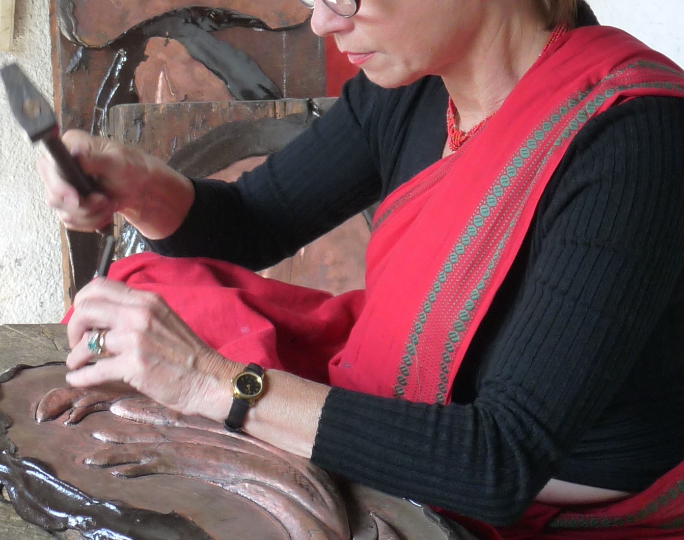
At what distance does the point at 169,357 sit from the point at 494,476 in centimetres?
37

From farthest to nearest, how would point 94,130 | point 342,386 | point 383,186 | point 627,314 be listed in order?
point 94,130 > point 383,186 > point 342,386 > point 627,314

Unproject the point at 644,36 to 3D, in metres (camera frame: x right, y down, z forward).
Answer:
(0.62, -0.48, 2.57)

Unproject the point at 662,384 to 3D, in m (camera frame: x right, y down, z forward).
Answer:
(0.37, 0.13, 1.47)

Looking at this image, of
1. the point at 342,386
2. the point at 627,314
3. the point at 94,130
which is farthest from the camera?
the point at 94,130

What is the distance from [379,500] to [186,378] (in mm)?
249

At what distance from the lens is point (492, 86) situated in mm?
1586

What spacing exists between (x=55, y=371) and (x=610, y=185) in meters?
0.72

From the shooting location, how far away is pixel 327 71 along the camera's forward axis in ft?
10.1

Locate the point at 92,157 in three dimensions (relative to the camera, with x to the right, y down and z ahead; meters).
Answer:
(-0.35, -0.16, 1.71)

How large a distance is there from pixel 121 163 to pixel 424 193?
1.44ft

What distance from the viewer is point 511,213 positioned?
56.5 inches

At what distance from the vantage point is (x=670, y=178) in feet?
4.48

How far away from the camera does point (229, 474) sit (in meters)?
1.35

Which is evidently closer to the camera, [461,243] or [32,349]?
[461,243]

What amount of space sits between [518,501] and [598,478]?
0.20m

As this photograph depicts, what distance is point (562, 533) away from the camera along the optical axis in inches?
59.5

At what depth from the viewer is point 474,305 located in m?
1.44

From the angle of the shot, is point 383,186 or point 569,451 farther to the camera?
point 383,186

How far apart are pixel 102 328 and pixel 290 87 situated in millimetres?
1694

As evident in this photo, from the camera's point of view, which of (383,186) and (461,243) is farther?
(383,186)

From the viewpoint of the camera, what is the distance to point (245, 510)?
4.27 ft

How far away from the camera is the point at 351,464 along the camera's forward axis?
1.35 m
